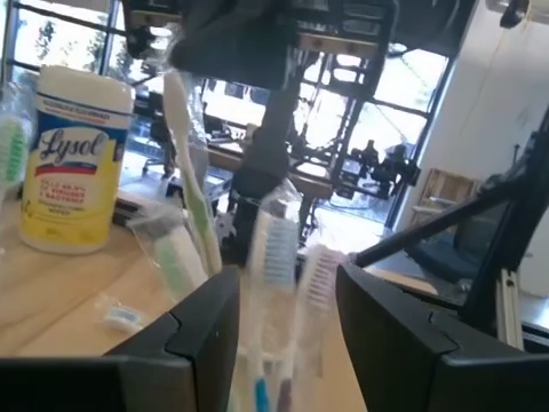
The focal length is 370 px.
If the white lid were moved to the opposite side of the gripper, would it then be to the right of the gripper from the camera's view?
(A) no
(B) yes
Answer: (B) yes
To centre the white lid in a zoomed-in view, which direction should the view window pan, left or right?
(A) right
(B) left
Answer: (B) left
